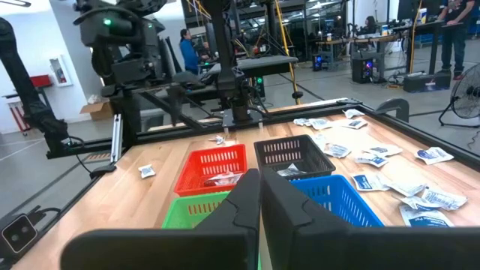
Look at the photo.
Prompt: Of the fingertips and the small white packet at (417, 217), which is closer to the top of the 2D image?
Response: The fingertips

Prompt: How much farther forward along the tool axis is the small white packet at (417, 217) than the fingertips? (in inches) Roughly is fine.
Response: Roughly 6 inches

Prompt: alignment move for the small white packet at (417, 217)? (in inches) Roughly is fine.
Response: Right by 9 inches, down by 6 inches

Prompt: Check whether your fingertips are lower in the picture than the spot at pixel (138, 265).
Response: No

